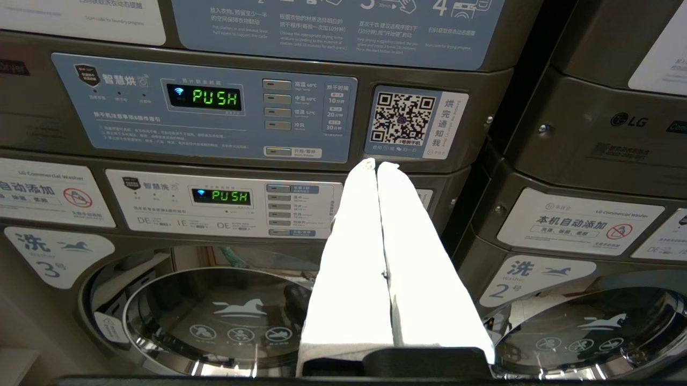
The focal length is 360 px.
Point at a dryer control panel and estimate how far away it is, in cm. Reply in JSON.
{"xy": [204, 106], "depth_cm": 35.5}
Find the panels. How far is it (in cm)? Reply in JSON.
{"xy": [243, 128], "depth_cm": 37.3}
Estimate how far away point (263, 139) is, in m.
0.38
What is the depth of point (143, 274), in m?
0.57
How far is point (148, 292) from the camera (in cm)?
61.3
